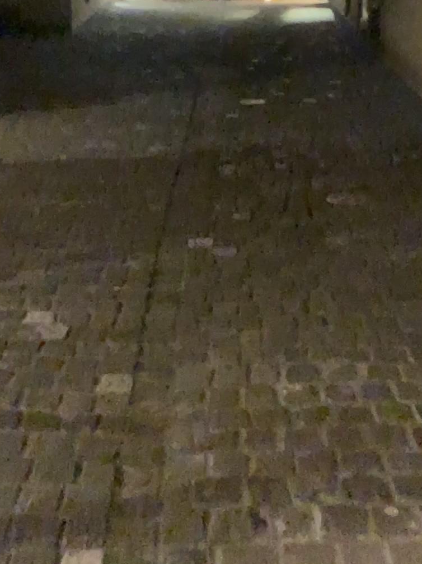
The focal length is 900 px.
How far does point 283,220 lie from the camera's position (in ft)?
12.6

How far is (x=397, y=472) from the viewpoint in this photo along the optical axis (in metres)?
2.12

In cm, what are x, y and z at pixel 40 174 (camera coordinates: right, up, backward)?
(-86, 54, -447)

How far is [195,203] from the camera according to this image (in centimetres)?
407

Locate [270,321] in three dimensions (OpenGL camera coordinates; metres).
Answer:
(0.19, -0.13, -2.92)

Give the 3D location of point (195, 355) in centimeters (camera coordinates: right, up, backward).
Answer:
(-5, -22, -272)

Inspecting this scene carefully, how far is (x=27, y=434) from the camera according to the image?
2294 mm

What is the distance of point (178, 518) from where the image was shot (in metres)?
1.99

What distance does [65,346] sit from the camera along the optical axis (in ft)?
9.04

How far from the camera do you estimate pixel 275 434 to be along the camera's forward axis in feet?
7.50

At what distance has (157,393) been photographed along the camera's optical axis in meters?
2.51

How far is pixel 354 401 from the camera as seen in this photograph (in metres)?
2.43
